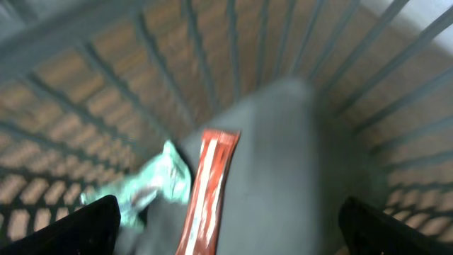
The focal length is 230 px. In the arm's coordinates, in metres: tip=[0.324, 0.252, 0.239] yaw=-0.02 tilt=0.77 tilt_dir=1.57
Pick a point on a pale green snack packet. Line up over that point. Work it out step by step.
Pale green snack packet: pixel (163, 177)
Where the gripper would land: (228, 204)
Offset right in the picture ≈ -0.086 m
Offset up in the picture ≈ 0.031 m
Picture right, in the arm's axes = (cos(yaw), sin(yaw)) = (cos(-0.02), sin(-0.02)) = (1.000, -0.020)
Picture up, in the arm's axes = (-sin(yaw), cos(yaw)) = (0.020, 1.000)
Move = offset right × picture right + offset up × picture up = -0.086 × (1.000, -0.020) + 0.031 × (0.020, 1.000) = (-0.085, 0.033) m
Target = tip + move = (0.324, 0.252) + (-0.085, 0.033) = (0.239, 0.285) m
Length of the move = √((-0.085)² + 0.033²) = 0.091 m
Lined up before moving (within 0.02 m)? 0.091 ≥ 0.02, so no
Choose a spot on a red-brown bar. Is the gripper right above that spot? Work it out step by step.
Red-brown bar: pixel (219, 141)
Where the gripper would land: (228, 204)
Offset right in the picture ≈ -0.014 m
Offset up in the picture ≈ 0.084 m
Picture right, in the arm's axes = (cos(yaw), sin(yaw)) = (cos(-0.02), sin(-0.02)) = (1.000, -0.020)
Picture up, in the arm's axes = (-sin(yaw), cos(yaw)) = (0.020, 1.000)
Move = offset right × picture right + offset up × picture up = -0.014 × (1.000, -0.020) + 0.084 × (0.020, 1.000) = (-0.012, 0.084) m
Target = tip + move = (0.324, 0.252) + (-0.012, 0.084) = (0.312, 0.336) m
Length of the move = √((-0.012)² + 0.084²) = 0.085 m
Lined up (within 0.02 m)? 0.085 ≥ 0.02, so no
